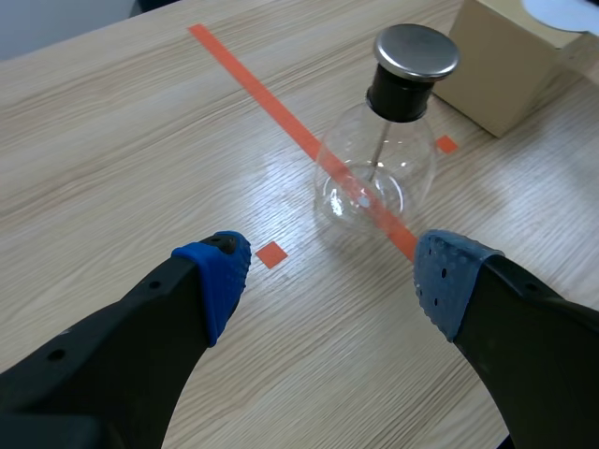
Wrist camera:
Input: Camera distance of the flask at pixel x=374, y=179?
Output: The flask at pixel x=374, y=179 sits about 0.264 m away.
Input: Guess how far the surface at x=390, y=416 is from the lens.
Output: Depth: 0.251 m.
Input: For this photo, is the surface at x=182, y=278 or the surface at x=293, y=171 closer to the camera?
Output: The surface at x=182, y=278 is nearer the lens.
Input: How far from the camera would you say the surface at x=585, y=70 is?
Output: 0.407 m, roughly.
Input: How far into the scene is the surface at x=408, y=78, counting from the camera?
Output: The surface at x=408, y=78 sits about 0.197 m away.
